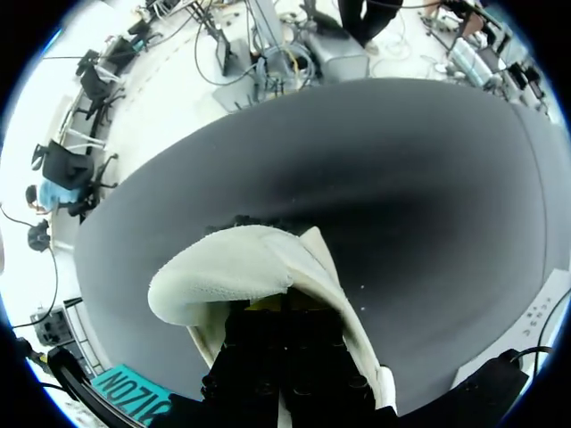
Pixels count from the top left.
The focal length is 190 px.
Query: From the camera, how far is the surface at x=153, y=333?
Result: 7.6 inches
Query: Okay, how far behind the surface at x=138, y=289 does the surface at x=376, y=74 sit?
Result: 24.8 inches
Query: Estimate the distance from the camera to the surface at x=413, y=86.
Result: 5.2 inches
